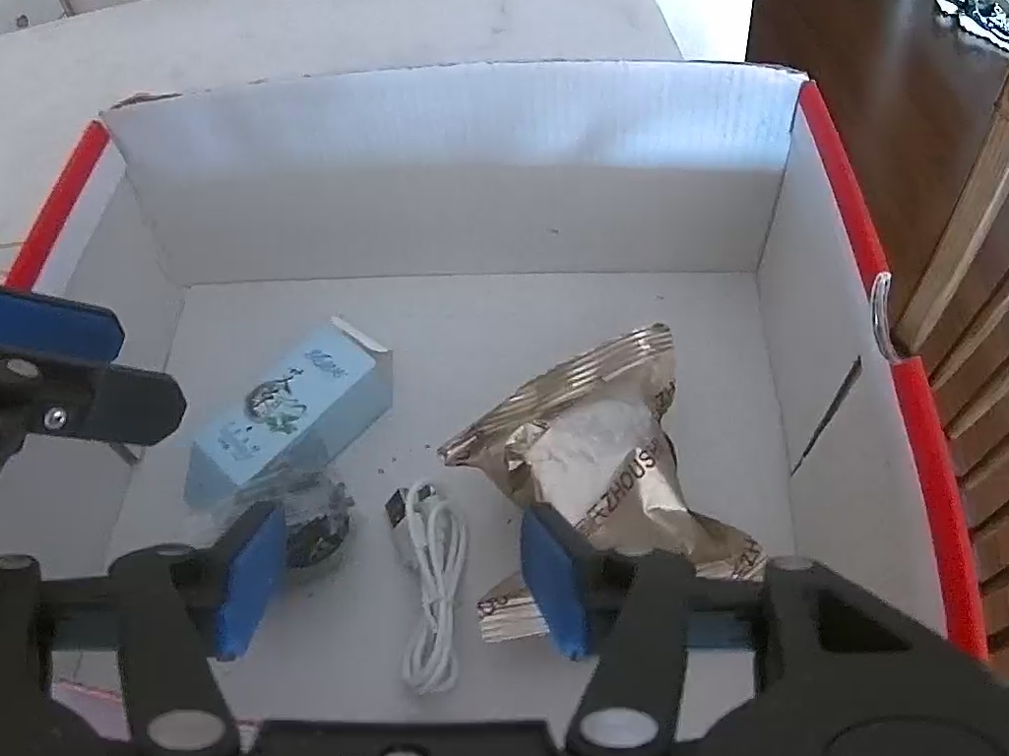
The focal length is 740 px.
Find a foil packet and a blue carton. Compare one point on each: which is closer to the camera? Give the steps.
Foil packet: at (577, 441), depth ≈ 22.3 cm
Blue carton: at (331, 388), depth ≈ 26.4 cm
Comparison: 22.3 < 26.4
Closer to the camera: foil packet
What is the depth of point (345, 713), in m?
0.226
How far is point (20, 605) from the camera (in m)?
0.073
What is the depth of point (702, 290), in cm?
30.0
